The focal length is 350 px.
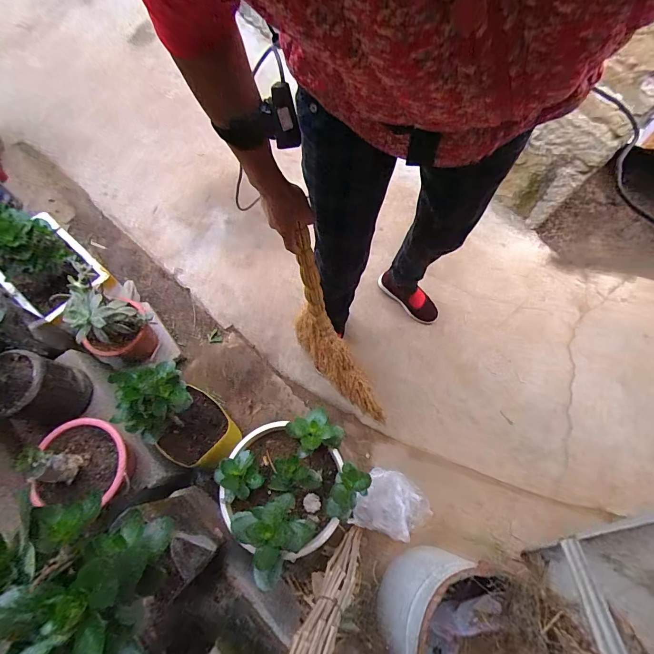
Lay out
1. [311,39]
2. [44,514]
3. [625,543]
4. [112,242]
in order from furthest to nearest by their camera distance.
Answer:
[112,242], [625,543], [44,514], [311,39]

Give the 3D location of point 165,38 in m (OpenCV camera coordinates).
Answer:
(-0.154, -0.274, 0.336)

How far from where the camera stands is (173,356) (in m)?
1.114

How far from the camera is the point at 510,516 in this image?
3.263 ft

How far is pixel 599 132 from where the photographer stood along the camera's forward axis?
105.6 cm

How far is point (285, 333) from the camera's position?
3.870ft

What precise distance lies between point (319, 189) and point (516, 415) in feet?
3.121

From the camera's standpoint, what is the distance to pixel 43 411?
738mm

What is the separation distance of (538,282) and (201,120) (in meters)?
1.500

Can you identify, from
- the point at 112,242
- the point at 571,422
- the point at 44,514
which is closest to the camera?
the point at 44,514

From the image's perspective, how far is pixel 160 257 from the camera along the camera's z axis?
1.280 metres

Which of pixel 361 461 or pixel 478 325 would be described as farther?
pixel 478 325

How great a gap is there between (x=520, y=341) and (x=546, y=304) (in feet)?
0.648

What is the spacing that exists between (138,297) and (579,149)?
148.4 centimetres

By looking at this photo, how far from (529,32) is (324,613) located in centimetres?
69.8

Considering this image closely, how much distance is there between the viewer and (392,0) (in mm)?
157

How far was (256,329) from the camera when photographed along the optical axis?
1192 millimetres

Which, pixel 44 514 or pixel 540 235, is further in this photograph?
pixel 540 235

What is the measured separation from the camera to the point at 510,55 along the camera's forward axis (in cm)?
20.5

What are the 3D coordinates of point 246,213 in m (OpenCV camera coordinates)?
(-0.302, -0.429, 1.333)

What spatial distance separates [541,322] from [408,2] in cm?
133.6

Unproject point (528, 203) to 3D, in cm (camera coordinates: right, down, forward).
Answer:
(77.4, -47.2, 135.8)

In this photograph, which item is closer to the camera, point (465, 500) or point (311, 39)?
point (311, 39)
